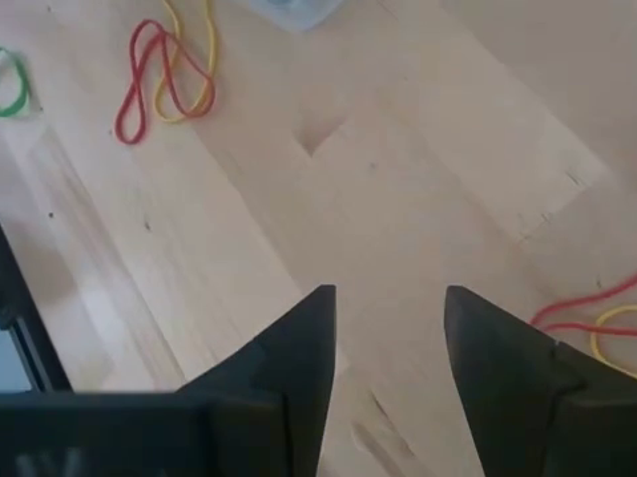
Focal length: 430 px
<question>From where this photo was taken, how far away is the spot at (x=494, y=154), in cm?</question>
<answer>18.1</answer>
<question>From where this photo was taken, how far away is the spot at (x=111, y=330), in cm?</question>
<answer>28.5</answer>
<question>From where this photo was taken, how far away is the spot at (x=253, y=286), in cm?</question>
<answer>23.6</answer>
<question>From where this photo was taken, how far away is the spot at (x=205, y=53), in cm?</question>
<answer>26.2</answer>
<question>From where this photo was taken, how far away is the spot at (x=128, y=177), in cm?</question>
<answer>28.6</answer>
